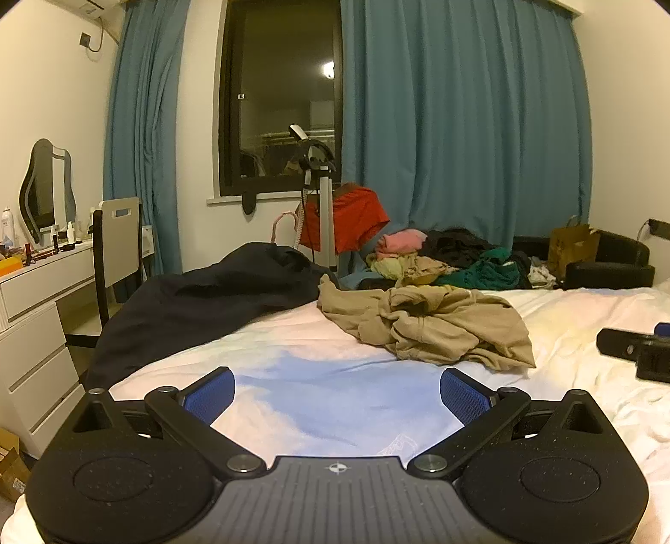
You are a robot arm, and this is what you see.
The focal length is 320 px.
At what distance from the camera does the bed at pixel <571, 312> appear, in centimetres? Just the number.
62.4

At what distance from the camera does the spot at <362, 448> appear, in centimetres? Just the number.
30.5

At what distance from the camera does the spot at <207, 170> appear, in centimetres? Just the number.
171.5

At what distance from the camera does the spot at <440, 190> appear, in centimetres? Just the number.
145.8

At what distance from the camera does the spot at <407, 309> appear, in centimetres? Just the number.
56.2

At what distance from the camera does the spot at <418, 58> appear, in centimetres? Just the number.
127.0

